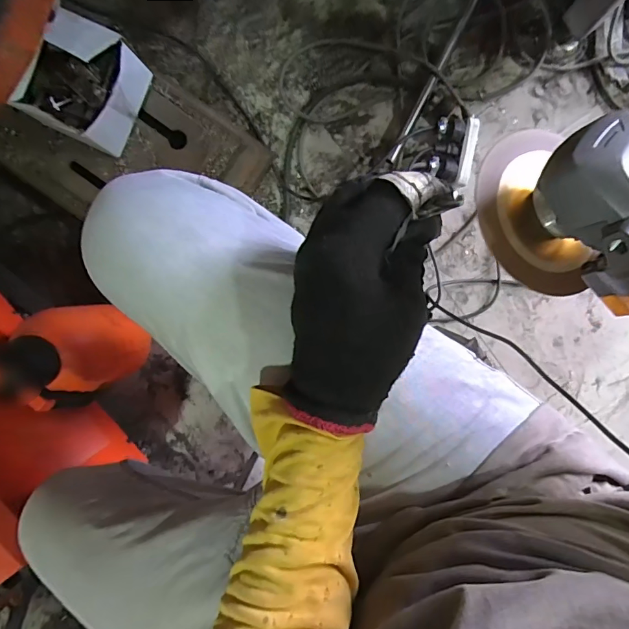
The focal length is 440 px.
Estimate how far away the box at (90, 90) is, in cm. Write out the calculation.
Endpoints: (35, 59), (140, 112)
True span ≈ 16.8 cm
Apparent span = √((140 - 35)² + (112 - 59)²) = 118 px
Distance from the camera = focal length × true span / apparent span = 440 × 16.8 / 118 = 62.6 cm
